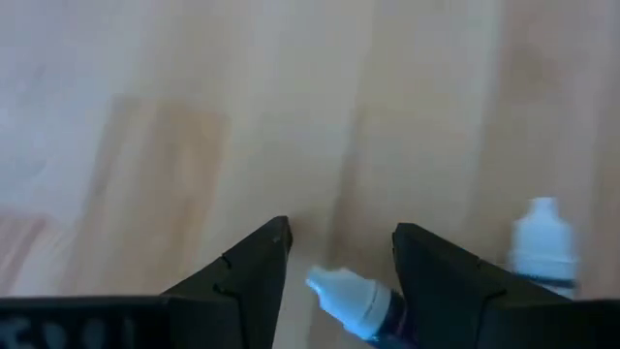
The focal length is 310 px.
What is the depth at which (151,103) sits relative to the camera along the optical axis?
0.115m

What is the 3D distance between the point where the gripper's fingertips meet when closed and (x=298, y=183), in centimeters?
2.4

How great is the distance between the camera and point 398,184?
118 millimetres

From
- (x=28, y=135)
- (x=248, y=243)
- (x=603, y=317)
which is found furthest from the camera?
(x=28, y=135)

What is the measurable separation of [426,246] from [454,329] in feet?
0.067

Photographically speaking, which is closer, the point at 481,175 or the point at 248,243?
the point at 248,243

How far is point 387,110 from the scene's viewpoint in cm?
11.9

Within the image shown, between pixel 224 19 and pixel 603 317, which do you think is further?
pixel 224 19

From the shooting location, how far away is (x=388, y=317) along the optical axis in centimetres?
9.9

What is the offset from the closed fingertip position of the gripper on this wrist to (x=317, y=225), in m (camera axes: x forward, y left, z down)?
(0.006, 0.008, -0.002)

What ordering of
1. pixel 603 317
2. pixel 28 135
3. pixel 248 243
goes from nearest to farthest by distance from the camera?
pixel 603 317, pixel 248 243, pixel 28 135

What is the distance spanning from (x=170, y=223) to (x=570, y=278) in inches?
5.43

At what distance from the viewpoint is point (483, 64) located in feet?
0.396

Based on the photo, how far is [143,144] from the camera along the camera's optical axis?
11.5 centimetres

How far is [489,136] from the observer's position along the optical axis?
0.393 feet

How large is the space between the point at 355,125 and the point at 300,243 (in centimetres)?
4.8

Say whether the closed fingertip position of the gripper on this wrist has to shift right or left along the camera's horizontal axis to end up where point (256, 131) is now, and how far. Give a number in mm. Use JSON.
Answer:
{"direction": "left", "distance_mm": 31}

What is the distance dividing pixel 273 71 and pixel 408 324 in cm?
10.0

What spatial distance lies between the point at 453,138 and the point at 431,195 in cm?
2.4

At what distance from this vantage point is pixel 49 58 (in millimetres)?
114

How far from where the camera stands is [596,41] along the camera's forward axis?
12.3cm

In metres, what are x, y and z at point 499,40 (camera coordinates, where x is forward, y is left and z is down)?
(0.121, -0.073, -0.054)

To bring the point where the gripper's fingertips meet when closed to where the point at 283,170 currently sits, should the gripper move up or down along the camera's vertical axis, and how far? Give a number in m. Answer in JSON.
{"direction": "up", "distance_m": 0.022}

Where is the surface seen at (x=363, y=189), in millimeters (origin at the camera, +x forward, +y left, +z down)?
(117, -19, 4)

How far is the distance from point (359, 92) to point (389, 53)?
1.9 centimetres

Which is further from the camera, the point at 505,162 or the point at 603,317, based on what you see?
the point at 505,162

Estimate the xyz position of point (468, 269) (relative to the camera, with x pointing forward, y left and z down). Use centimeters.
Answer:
(7.0, -3.5, 2.0)
